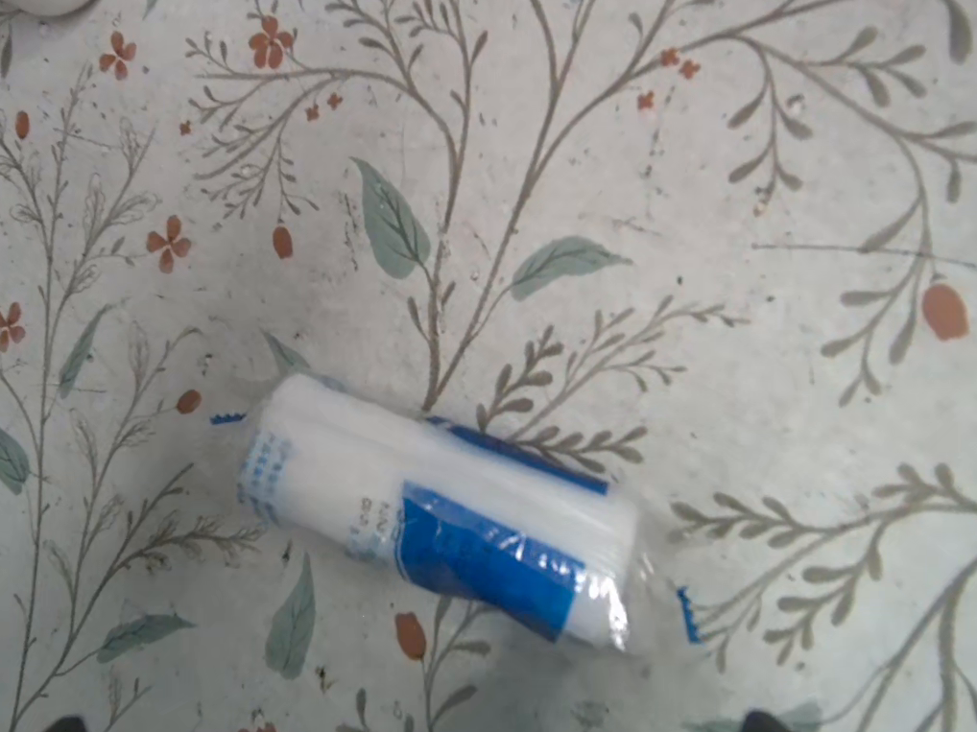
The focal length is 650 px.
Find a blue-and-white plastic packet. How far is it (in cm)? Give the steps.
Pixel: (438, 501)
Endpoints: (248, 432), (645, 587)
Size in the image = √((645 − 248)² + (587 − 432)²) = 426 px
Actual size ≈ 8.6 cm
Depth = focal length × actual size ÷ size in the image = 650 × 8.6 ÷ 426 = 13.1 cm
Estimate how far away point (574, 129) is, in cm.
15.0
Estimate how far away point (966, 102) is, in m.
0.128
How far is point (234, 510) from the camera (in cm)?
17.7
